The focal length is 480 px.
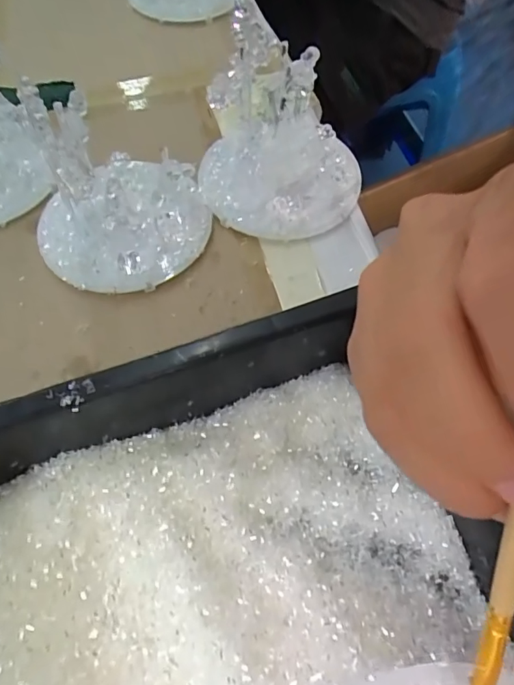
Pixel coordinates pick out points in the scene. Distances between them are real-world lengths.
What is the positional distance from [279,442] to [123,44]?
493mm

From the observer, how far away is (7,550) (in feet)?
0.748

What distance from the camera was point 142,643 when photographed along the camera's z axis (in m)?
0.228

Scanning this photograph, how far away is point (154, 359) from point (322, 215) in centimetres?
20.8

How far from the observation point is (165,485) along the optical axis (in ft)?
0.827

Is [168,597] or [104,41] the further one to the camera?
[104,41]

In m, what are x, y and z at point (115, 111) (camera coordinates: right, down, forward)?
(-0.136, -0.221, 0.462)

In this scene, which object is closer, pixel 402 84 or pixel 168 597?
pixel 168 597

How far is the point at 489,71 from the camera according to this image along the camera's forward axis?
3.082 feet

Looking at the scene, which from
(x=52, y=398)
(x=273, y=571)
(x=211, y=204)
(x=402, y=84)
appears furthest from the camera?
(x=402, y=84)

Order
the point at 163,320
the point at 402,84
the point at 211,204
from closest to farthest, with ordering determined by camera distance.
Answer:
the point at 163,320, the point at 211,204, the point at 402,84

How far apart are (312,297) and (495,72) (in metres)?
0.888

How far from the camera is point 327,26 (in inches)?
29.33

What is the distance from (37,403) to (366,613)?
0.185 metres

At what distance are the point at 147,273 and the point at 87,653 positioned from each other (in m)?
0.232

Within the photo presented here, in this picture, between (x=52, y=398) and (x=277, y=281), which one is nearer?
(x=52, y=398)

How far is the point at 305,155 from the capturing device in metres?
0.395

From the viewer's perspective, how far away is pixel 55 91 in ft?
1.577

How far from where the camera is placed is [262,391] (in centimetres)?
27.2

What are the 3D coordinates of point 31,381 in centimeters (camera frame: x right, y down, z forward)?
(-15.4, 2.6, 32.8)

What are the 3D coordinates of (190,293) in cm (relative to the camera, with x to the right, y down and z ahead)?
(-4.9, -3.6, 35.1)

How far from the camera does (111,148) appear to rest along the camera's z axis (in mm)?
520

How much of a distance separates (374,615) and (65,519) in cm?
15.8
